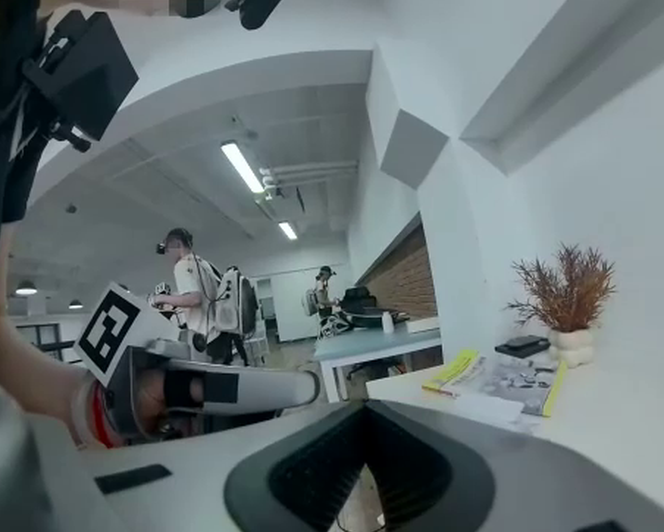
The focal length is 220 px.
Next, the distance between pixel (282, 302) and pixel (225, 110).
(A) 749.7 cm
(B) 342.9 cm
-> (B) 342.9 cm
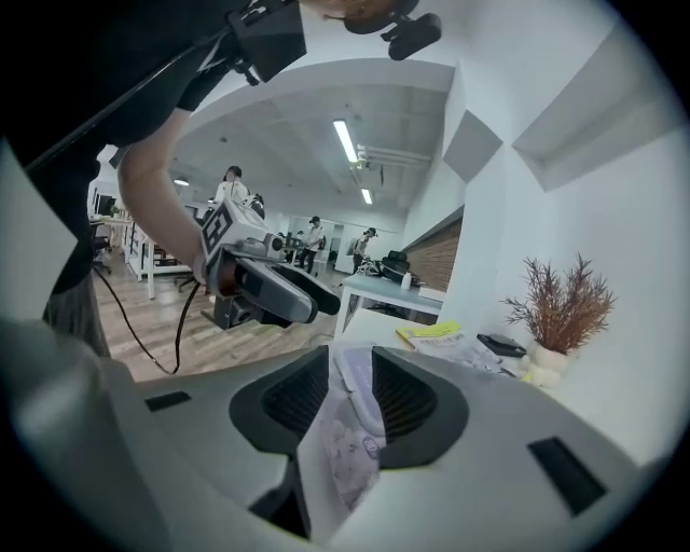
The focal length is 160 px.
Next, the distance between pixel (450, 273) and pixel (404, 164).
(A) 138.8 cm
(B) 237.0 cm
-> (B) 237.0 cm
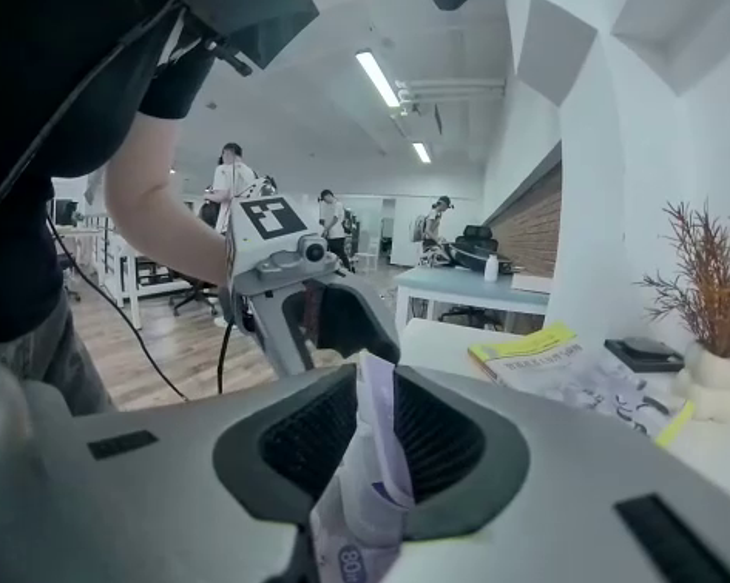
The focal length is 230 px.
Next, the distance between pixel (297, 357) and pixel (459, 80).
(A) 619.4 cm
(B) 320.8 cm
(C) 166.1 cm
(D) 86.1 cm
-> (B) 320.8 cm
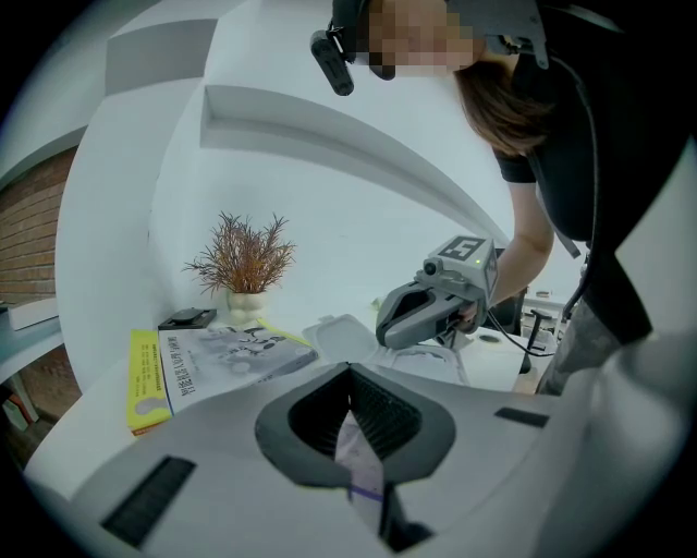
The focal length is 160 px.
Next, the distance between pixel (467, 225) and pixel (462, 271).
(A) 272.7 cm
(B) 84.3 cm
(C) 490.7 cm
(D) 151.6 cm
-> (D) 151.6 cm
